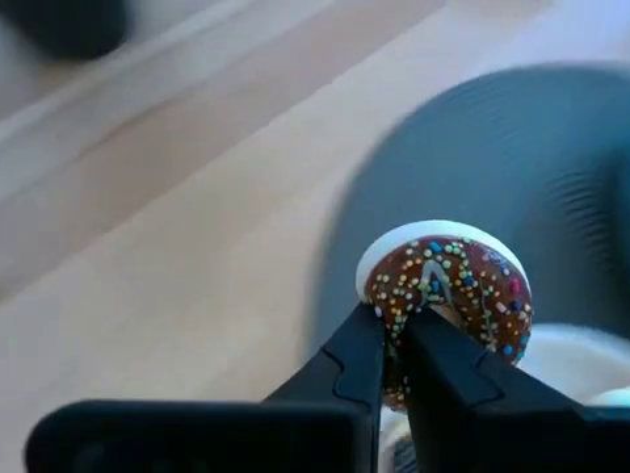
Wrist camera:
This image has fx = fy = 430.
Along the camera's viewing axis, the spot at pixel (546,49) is 0.284 m out.
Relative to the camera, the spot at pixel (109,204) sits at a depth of 0.224 m.
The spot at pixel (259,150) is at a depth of 0.241 m.
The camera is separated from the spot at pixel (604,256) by 0.231 m.
